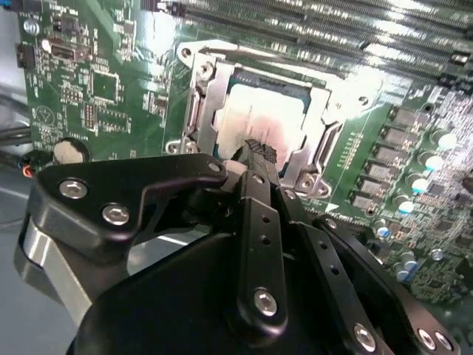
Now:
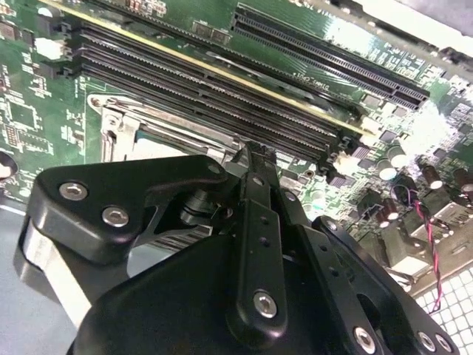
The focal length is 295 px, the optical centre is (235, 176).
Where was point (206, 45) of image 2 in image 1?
out of view
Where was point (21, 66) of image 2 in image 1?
[112, 27]
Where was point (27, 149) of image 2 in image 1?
[104, 130]
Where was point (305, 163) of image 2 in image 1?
[423, 93]
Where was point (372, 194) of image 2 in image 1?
out of view
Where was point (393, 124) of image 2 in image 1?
out of view
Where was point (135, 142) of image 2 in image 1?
[227, 92]
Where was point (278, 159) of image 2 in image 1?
[389, 94]
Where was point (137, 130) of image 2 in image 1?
[230, 77]
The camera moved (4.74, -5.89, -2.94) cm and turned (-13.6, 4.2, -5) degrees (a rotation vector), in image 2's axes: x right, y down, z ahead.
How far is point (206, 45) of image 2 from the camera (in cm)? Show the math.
Match in image 1: out of view, so can't triangulate
Depth ≈ 13.1 cm
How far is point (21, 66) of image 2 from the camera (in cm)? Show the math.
Match in image 1: (112, 27)
Lens distortion: small
Without the rotation = (112, 27) rotated by (13.6, -4.2, 5) degrees = (80, -98)
Disparity in y = -98 - 66 = -164 px
Pixels from centre = -98 - 176 = -274 px
Depth = (focal length · move down - pixels from centre · move ahead) / disparity = (295 · (-5.89) - (-274) · (-2.94)) / (-164) = (-1737.55 - 805.56) / (-164) = -2543.11 / (-164) = 15.5 cm
